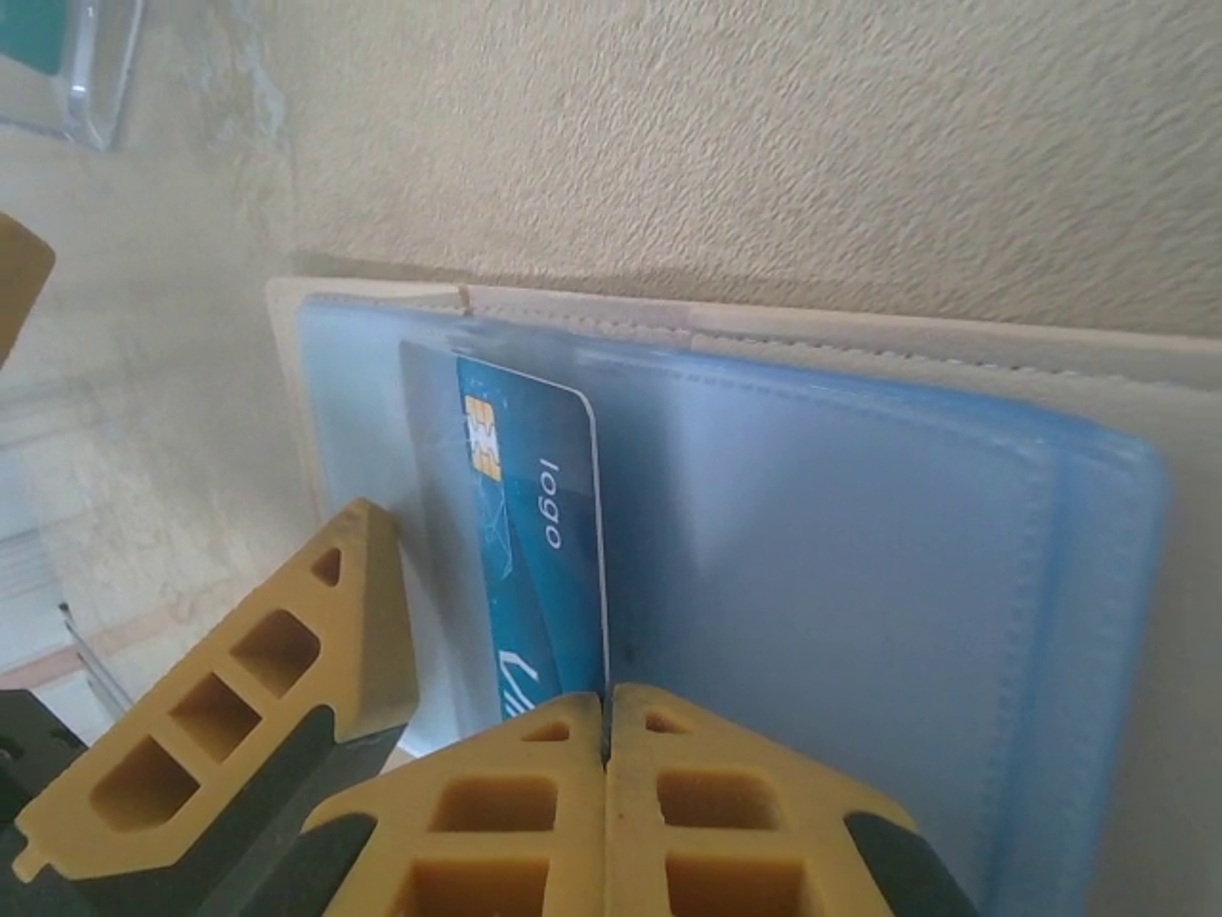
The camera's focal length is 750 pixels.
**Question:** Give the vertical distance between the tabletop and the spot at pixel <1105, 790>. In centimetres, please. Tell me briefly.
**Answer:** Relative to the tabletop, the height of the spot at pixel <1105, 790> is 0.0 centimetres.

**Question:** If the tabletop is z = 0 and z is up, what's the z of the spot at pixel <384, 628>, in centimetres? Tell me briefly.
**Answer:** Relative to the tabletop, the height of the spot at pixel <384, 628> is 2.1 centimetres.

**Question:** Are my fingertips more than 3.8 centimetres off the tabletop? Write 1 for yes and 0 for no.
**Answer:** 0

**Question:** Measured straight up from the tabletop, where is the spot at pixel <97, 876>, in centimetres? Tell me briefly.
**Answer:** Measured up from the tabletop, the spot at pixel <97, 876> is at 6.7 centimetres.

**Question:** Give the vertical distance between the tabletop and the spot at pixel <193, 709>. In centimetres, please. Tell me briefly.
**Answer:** Measured up from the tabletop, the spot at pixel <193, 709> is at 5.0 centimetres.

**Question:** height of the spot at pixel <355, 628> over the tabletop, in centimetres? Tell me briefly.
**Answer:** Measured up from the tabletop, the spot at pixel <355, 628> is at 2.7 centimetres.

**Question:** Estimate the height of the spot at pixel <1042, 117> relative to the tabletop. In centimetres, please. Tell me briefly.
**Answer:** Relative to the tabletop, the height of the spot at pixel <1042, 117> is 0.0 centimetres.

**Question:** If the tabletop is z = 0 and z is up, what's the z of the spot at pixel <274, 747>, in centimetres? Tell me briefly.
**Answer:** Measured up from the tabletop, the spot at pixel <274, 747> is at 4.4 centimetres.

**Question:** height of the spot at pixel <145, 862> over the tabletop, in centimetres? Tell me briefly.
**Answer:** Relative to the tabletop, the height of the spot at pixel <145, 862> is 6.2 centimetres.

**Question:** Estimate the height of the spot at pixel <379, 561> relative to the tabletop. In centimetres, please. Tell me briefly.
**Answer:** The spot at pixel <379, 561> is 1.7 centimetres above the tabletop.

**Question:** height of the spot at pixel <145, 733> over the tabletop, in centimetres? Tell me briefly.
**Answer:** Measured up from the tabletop, the spot at pixel <145, 733> is at 5.6 centimetres.

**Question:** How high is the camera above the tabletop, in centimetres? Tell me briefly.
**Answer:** The camera is 7.0 centimetres above the tabletop.

